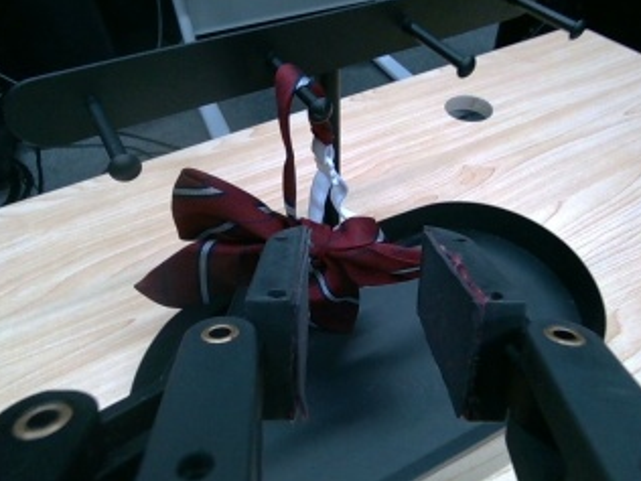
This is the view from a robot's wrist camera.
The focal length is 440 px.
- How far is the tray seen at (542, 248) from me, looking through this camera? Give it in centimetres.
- roughly 31.9 centimeters
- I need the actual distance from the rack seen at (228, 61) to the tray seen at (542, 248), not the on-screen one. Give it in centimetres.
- roughly 26.2 centimeters
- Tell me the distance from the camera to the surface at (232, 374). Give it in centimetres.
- roughly 6.0 centimeters
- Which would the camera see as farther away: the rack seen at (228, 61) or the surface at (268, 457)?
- the surface at (268, 457)
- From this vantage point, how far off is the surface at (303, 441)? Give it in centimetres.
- roughly 25.2 centimeters
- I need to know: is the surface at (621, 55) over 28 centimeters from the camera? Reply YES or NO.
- YES
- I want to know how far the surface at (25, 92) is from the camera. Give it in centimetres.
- roughly 13.4 centimeters
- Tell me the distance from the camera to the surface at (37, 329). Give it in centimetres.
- roughly 31.0 centimeters
